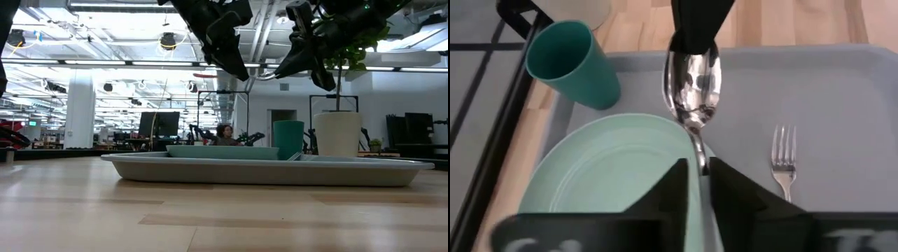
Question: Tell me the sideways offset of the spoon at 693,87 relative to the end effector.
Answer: Left by 0.2cm

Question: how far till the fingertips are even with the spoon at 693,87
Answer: 0.9cm

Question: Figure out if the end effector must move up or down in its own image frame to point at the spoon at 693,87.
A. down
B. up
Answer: B. up

